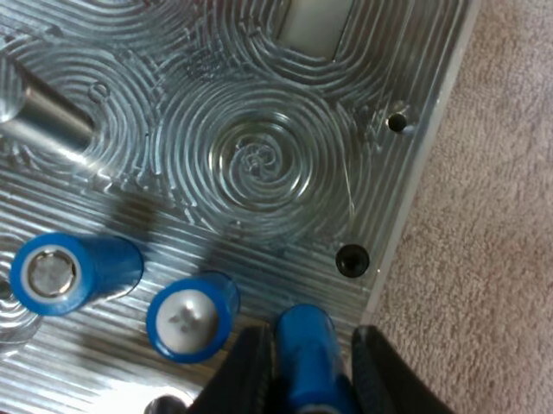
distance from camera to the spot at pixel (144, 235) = 158 mm
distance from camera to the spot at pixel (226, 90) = 162 mm
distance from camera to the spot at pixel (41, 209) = 157 mm
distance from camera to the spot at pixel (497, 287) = 222 mm
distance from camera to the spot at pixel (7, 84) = 117 mm
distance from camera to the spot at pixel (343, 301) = 161 mm
